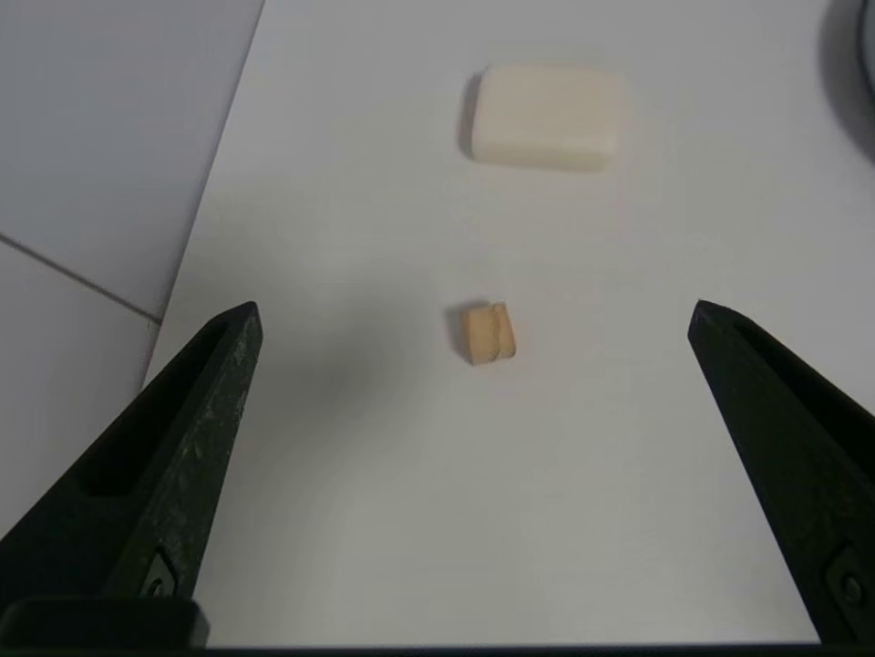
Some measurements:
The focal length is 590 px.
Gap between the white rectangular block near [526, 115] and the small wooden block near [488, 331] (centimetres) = 9.4
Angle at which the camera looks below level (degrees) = 73
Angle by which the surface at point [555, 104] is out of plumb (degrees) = 89
